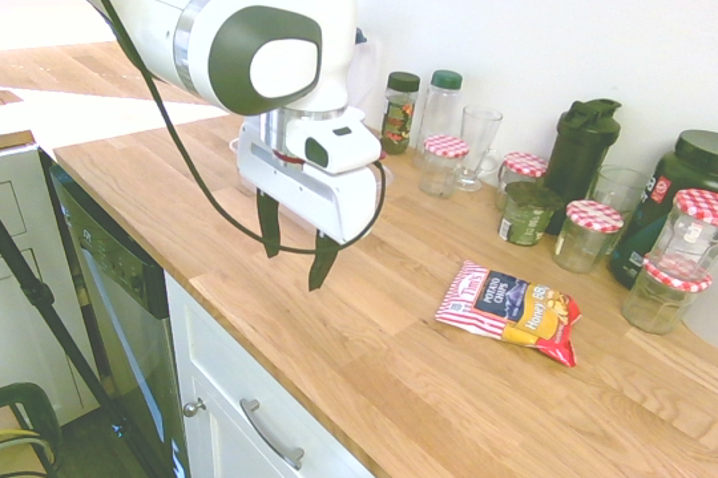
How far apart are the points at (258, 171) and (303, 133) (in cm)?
12.5
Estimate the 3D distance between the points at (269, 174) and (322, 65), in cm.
17.2
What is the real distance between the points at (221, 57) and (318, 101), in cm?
12.2
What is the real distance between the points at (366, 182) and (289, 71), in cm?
13.7
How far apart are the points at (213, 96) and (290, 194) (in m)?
0.169
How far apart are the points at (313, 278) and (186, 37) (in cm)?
29.3
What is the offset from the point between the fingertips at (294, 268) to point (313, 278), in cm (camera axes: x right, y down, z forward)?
2.6, 1.2, -4.3
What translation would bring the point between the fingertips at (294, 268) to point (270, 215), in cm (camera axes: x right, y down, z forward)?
-2.8, -6.5, -2.0
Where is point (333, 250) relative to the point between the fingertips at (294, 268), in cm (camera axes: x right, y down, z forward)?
4.9, -2.0, -6.2
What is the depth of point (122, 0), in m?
0.421
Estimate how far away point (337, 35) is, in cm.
45.7
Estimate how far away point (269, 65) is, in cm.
40.3
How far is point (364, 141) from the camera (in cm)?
50.8
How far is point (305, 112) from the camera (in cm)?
49.1
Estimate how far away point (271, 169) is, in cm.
58.2
